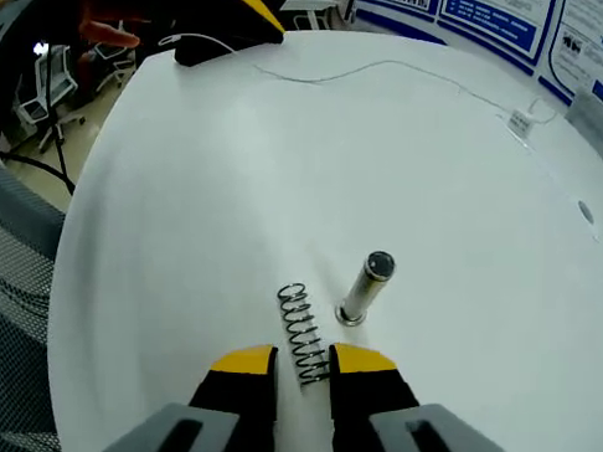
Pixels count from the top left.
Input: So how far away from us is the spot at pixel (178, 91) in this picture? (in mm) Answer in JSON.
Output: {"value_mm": 304}
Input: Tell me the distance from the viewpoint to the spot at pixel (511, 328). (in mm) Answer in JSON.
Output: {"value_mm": 125}
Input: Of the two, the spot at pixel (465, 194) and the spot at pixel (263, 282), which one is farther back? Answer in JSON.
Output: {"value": "spot at pixel (465, 194)"}
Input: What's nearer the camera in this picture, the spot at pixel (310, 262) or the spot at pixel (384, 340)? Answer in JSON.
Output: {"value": "spot at pixel (384, 340)"}
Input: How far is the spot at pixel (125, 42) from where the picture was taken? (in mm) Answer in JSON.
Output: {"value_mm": 127}
